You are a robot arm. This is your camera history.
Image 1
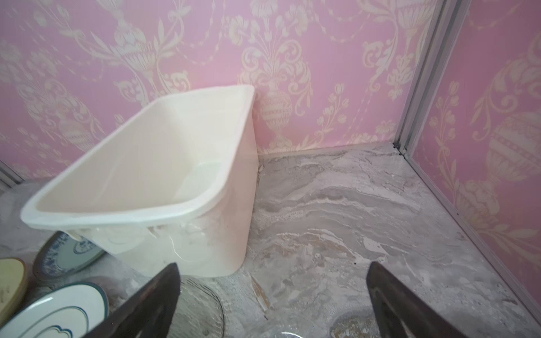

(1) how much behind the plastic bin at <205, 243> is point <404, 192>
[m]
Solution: around 0.145 meters
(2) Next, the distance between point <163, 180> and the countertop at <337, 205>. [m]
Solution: around 0.368 meters
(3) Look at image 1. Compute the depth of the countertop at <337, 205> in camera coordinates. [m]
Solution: around 0.371 meters
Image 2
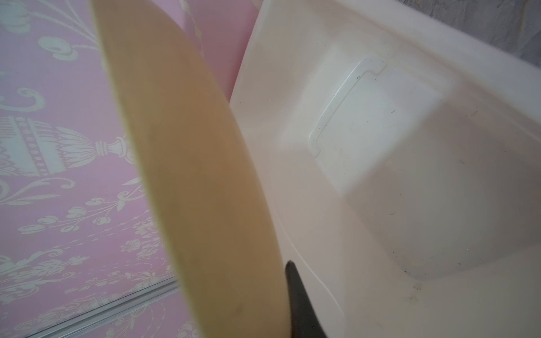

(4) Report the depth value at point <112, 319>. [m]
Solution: around 0.566 meters
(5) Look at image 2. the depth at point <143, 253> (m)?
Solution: around 0.469 meters
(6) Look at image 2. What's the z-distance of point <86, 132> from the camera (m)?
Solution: around 0.219 meters
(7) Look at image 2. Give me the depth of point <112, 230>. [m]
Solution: around 0.355 meters
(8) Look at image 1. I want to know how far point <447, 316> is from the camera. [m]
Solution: around 0.230 meters
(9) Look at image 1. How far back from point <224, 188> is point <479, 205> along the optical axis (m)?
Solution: around 0.143 meters
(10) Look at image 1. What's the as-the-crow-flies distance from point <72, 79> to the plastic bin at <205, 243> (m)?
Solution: around 0.516 meters
